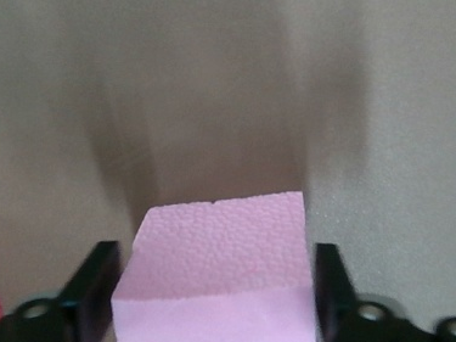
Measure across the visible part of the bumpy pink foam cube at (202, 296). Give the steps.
Physical span ~ 5.1 cm
Edge pixels: (112, 302), (311, 289)
Span in the image = sqrt((311 - 112)**2 + (302 - 289)**2) = 199 px
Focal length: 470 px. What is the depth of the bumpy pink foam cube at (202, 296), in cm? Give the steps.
Depth = focal length * physical span / span in the image = 470 * 5.1 / 199 = 12.0 cm
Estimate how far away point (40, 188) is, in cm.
18.5
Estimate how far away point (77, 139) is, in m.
0.180
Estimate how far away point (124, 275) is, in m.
0.131
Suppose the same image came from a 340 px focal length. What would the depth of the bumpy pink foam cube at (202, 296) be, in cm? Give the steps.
Depth = focal length * physical span / span in the image = 340 * 5.1 / 199 = 8.7 cm
